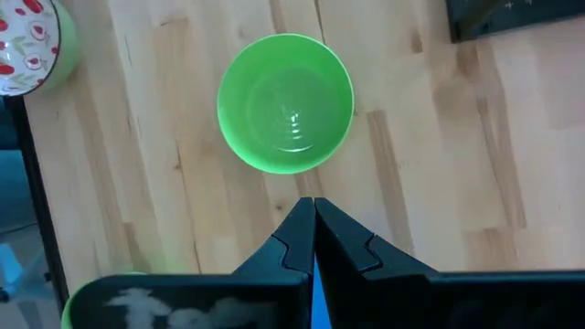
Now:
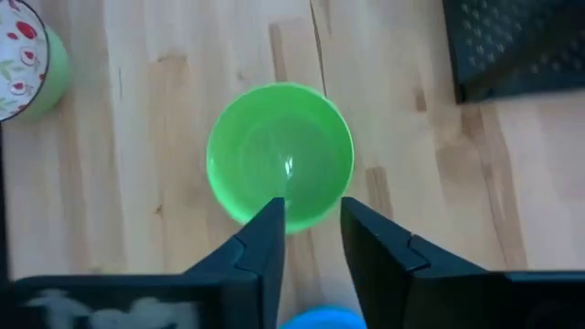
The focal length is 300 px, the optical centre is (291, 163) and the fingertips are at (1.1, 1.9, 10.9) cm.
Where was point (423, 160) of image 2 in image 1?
[421, 100]
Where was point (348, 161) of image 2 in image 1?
[348, 106]
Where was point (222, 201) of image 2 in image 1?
[237, 153]
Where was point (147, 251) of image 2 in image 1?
[172, 207]
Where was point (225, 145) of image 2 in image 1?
[233, 100]
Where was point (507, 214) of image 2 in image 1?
[502, 146]
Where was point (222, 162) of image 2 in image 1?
[233, 116]
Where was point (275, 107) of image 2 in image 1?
[277, 59]
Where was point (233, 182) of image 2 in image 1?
[245, 134]
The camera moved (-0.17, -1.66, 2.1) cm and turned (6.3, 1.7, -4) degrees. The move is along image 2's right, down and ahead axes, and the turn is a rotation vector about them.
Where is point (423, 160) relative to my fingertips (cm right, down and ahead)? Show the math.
Same point in image 1: (421, 100)
Lens distortion: small
Corrected for the turn = (421, 100) rotated by (-6.3, -1.7, 4) degrees = (412, 143)
Parallax in y = 143 - 160 = -17 px
Pixels from centre = 143 - 163 = -20 px
Depth = (focal length * move down - pixels from centre * move ahead) / parallax = (300 * (-1.66) - (-20) * 2.1) / (-17) = (-498 - (-42)) / (-17) = -456 / (-17) = 26.8 cm
Right of the camera = (x - centre x) * depth / focal length = (423 - 291) * 26.8 / 300 = 11.8 cm
Down from the camera = (y - centre y) * depth / focal length = (160 - 163) * 26.8 / 300 = -0.3 cm
Offset = (right, down, depth) - fingertips = (11.8, -0.3, 26.8) - (1.1, 1.9, 10.9) = (10.7, -2.2, 15.9) cm
Between the fingers? no
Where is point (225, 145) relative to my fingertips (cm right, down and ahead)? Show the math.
Same point in image 1: (233, 100)
Lens distortion: small
Corrected for the turn = (233, 100) rotated by (-6.3, -1.7, 4) degrees = (228, 129)
Parallax in y = 129 - 145 = -16 px
Pixels from centre = 129 - 163 = -34 px
Depth = (focal length * move down - pixels from centre * move ahead) / parallax = (300 * (-1.66) - (-34) * 2.1) / (-16) = (-498 - (-71.4)) / (-16) = -426.6 / (-16) = 26.7 cm
Right of the camera = (x - centre x) * depth / focal length = (225 - 291) * 26.7 / 300 = -5.9 cm
Down from the camera = (y - centre y) * depth / focal length = (145 - 163) * 26.7 / 300 = -1.6 cm
Offset = (right, down, depth) - fingertips = (-5.9, -1.6, 26.7) - (1.1, 1.9, 10.9) = (-7.0, -3.5, 15.8) cm
Between the fingers? no
